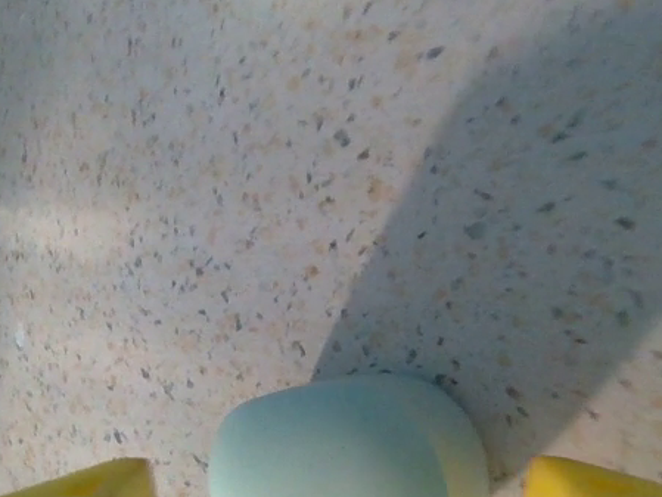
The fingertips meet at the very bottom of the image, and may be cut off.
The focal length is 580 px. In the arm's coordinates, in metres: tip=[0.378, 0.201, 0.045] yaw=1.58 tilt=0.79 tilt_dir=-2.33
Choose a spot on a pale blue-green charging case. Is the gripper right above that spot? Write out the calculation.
Pale blue-green charging case: at (348, 488)
Where the gripper would land: (348, 484)
Gap right in the image ~ -0.001 m
Gap up in the image ~ -0.001 m
Image right, in the arm's axes = (cos(yaw), sin(yaw)) = (cos(1.58), sin(1.58)) = (-0.009, 1.000)
Image up, in the arm's axes = (-sin(yaw), cos(yaw)) = (-1.000, -0.009)
Move = gap right * image right + gap up * image up = -0.001 * (-0.009, 1.000) + (-0.001) * (-1.000, -0.009) = (0.001, -0.001) m
Goal = tip + move = (0.378, 0.201) + (0.001, -0.001) = (0.379, 0.200) m
Length of the move = sqrt(0.001**2 + (-0.001)**2) = 0.001 m
Lined up (within 0.02 m)? 0.001 < 0.02, so yes
